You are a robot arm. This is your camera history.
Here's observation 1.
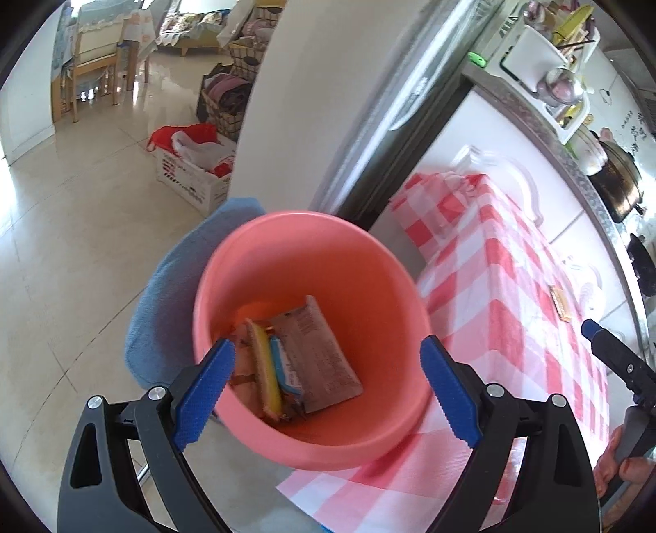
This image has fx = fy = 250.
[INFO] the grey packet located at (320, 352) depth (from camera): 0.295m.
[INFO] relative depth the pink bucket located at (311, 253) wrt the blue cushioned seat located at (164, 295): 0.101m.
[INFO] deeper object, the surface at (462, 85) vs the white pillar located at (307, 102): The surface at (462, 85).
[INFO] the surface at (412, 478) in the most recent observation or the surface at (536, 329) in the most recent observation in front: The surface at (412, 478) in the most recent observation.
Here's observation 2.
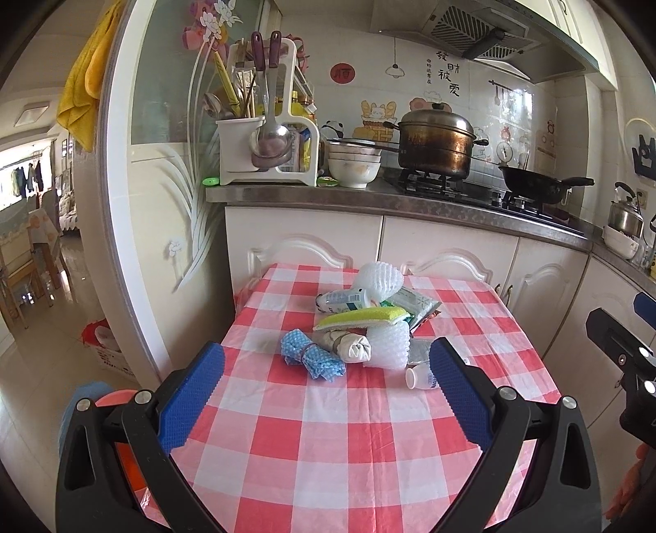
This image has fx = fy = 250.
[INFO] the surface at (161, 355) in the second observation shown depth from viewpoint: 0.450m.
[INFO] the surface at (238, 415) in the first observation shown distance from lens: 0.118m.
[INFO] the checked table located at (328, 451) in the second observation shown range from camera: 0.234m.
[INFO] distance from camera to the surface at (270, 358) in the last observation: 0.363m.
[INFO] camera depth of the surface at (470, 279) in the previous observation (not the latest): 0.259m.
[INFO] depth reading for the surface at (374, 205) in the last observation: 0.553m.
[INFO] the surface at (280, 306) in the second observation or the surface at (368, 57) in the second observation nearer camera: The surface at (280, 306) in the second observation.
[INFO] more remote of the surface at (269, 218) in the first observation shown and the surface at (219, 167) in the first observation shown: The surface at (219, 167) in the first observation shown.
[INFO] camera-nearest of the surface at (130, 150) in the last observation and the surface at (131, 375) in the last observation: The surface at (130, 150) in the last observation.
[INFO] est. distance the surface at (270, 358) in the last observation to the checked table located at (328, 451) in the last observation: 0.172m.
